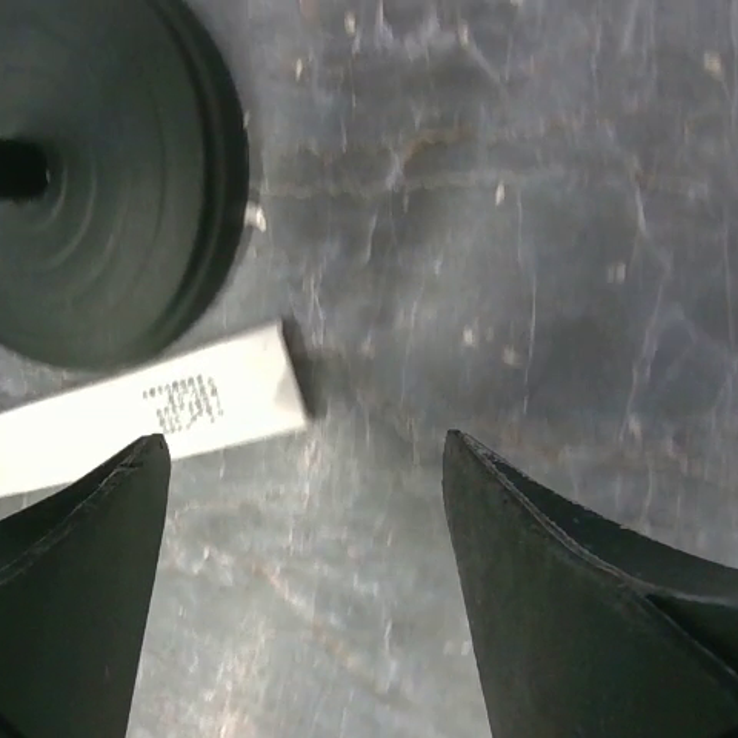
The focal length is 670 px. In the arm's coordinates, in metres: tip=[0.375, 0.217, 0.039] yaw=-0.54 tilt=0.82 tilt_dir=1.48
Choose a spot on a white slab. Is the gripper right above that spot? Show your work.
White slab: at (216, 398)
Where the gripper would land: (350, 420)
Error right in the picture: about -0.038 m
Error up in the picture: about 0.003 m
Picture right, in the arm's axes = (cos(yaw), sin(yaw)) = (cos(-0.54), sin(-0.54)) = (0.858, -0.514)
Picture up, in the arm's axes = (-sin(yaw), cos(yaw)) = (0.514, 0.858)
Move = error right * picture right + error up * picture up = -0.038 * (0.858, -0.514) + 0.003 * (0.514, 0.858) = (-0.031, 0.022) m
Target = tip + move = (0.375, 0.217) + (-0.031, 0.022) = (0.344, 0.239) m
Distance to move = sqrt((-0.031)^2 + 0.022^2) = 0.038 m
Lined up (within 0.02 m)? 0.038 >= 0.02, so no
